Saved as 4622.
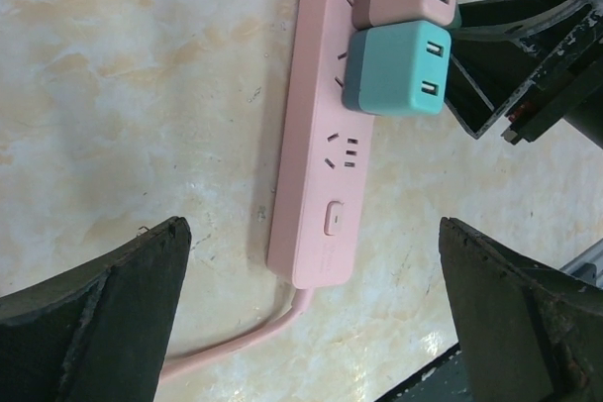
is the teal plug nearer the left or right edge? right
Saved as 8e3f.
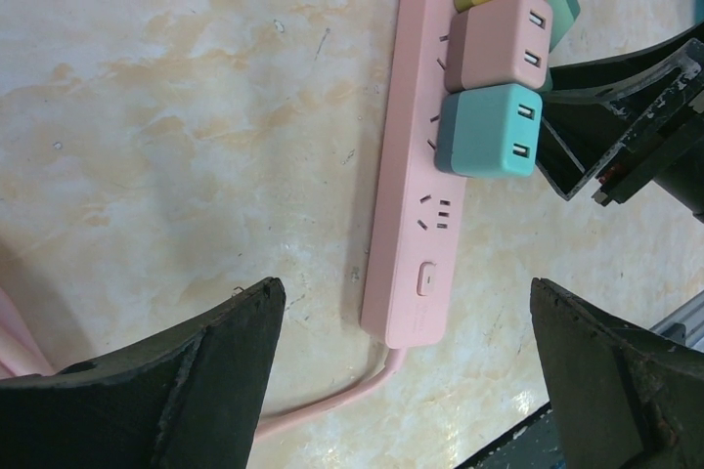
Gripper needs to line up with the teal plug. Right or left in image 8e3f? right
